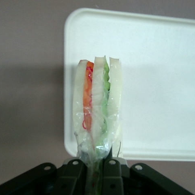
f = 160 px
| the brown table at (19, 81)/pixel (11, 186) closer to camera | pixel (11, 186) |
| measured distance the tray at (174, 81) to the brown table at (19, 81) (millimetres) | 279 |
| the tray at (174, 81) camera range (millimetres) | 283 |
| pixel (130, 16) depth value (millimetres) | 257 |
| pixel (50, 14) camera depth (millimetres) | 260 |
| pixel (133, 8) compared to pixel (44, 157), nearer | pixel (133, 8) |
